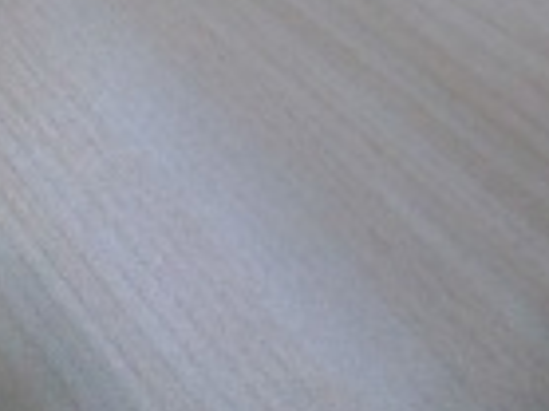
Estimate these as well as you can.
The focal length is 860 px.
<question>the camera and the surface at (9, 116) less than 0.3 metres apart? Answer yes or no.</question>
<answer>Yes.</answer>
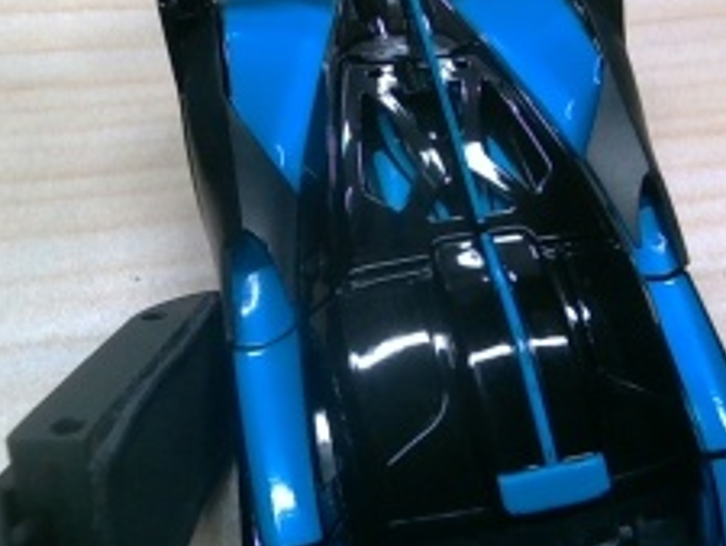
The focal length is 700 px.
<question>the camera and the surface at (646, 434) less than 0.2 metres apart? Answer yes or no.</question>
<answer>Yes.</answer>
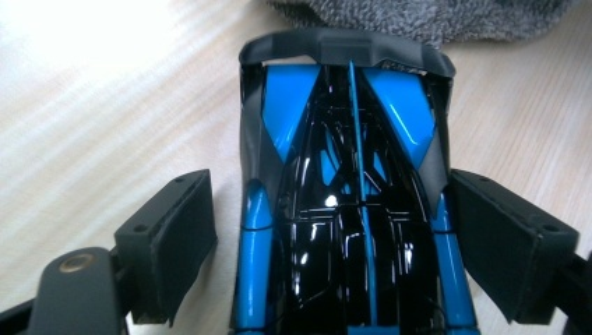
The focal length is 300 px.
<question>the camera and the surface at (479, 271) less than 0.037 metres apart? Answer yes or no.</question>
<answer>No.</answer>
